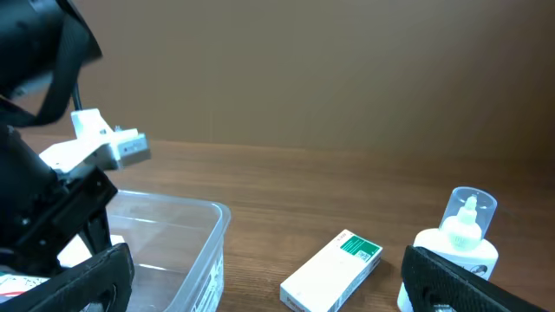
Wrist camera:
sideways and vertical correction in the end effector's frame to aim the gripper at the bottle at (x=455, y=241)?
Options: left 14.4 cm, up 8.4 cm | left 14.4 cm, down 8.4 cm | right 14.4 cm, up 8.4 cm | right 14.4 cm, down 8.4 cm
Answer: right 14.4 cm, down 8.4 cm
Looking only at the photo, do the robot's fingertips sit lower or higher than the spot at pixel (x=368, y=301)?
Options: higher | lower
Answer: higher
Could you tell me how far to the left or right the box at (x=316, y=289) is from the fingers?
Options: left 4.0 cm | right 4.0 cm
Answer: right 4.0 cm
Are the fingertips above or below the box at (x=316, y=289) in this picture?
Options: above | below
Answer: above
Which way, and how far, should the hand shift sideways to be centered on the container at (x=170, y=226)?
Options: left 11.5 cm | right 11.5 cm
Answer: left 11.5 cm
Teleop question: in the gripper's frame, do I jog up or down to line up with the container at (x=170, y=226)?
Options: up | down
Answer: down
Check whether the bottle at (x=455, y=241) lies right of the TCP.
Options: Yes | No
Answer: Yes
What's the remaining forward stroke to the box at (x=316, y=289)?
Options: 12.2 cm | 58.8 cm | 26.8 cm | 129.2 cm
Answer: 12.2 cm
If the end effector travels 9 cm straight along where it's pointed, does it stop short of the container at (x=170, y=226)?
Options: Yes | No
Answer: Yes
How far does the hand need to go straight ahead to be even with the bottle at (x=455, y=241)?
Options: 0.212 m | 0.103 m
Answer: 0.103 m
